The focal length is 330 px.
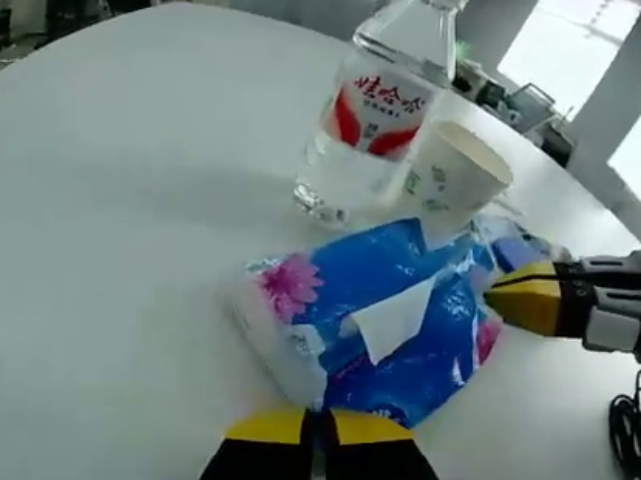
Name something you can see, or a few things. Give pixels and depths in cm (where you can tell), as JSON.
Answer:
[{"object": "blue tissue pack", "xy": [373, 320]}, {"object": "coiled black cable", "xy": [635, 426]}, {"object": "white paper cup", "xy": [457, 179], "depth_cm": 20.9}, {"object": "round white table", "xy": [40, 264]}, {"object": "clear water bottle", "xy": [380, 118]}]

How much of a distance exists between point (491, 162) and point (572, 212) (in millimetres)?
348

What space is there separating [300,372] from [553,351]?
219 millimetres

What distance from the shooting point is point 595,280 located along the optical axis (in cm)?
14.1

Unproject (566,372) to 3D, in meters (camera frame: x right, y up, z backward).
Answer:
(0.197, -0.106, -0.192)

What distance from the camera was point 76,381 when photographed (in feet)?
0.363

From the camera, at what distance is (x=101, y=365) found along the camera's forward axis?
121mm

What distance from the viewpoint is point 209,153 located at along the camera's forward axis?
23.8 cm

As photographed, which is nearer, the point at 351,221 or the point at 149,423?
the point at 149,423

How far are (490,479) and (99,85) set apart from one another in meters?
0.477

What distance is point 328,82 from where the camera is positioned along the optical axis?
39.7cm

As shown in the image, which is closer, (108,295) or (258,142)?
(108,295)

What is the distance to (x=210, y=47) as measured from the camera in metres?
0.396

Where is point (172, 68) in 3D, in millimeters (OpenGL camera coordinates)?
(-180, 207, -326)

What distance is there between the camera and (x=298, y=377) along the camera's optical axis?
0.115 metres

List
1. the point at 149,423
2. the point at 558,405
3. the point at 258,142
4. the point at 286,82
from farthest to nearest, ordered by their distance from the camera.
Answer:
the point at 286,82
the point at 258,142
the point at 558,405
the point at 149,423

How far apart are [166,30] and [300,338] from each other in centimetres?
56.3

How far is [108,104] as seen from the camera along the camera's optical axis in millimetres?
250
